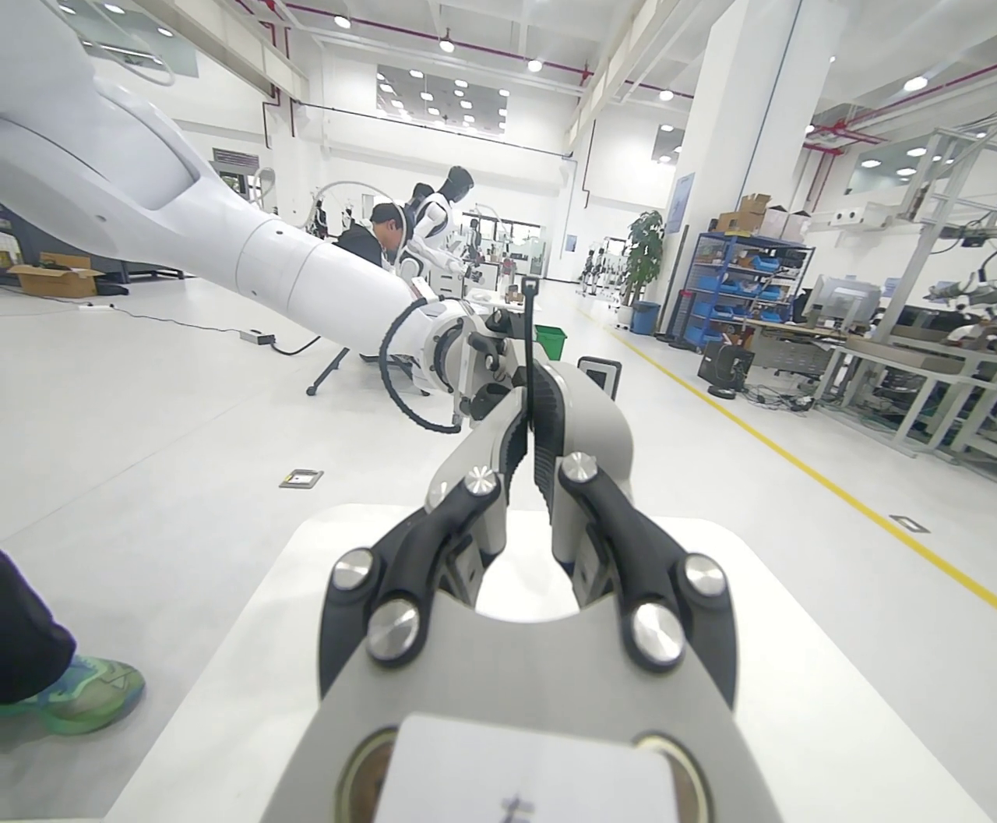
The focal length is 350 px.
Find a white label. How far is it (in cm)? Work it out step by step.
Location: (452, 770)
Opposite edges: (389, 768), (668, 768)
Size in pixels = 668 - 389 = 279 px
Actual size ≈ 3.4 cm
Depth = focal length × actual size / size in pixels = 350 × 3.4 / 279 = 4.3 cm
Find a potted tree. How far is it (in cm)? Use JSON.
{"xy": [645, 244], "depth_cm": 500.0}
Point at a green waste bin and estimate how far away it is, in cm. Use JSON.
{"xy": [551, 338], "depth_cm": 261.5}
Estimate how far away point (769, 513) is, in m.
1.731
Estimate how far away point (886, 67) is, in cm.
433.0
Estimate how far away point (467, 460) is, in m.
0.096
